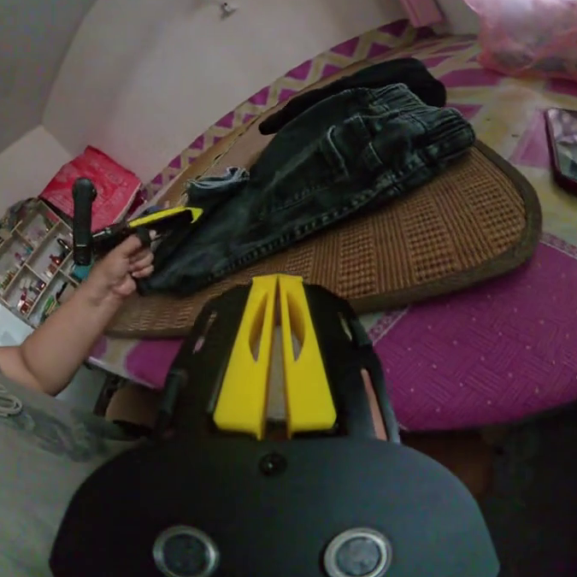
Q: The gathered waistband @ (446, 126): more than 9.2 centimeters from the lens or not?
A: yes
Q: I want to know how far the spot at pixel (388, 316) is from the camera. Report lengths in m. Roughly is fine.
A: The spot at pixel (388, 316) sits about 0.18 meters away.
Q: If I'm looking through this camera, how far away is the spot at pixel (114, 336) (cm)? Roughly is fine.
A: Somewhere near 50 centimeters.
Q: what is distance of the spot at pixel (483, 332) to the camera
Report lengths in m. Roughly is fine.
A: I'd say 0.13 meters.
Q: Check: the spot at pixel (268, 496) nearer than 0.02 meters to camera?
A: no
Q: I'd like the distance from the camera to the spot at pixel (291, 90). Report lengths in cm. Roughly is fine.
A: Somewhere near 152 centimeters.
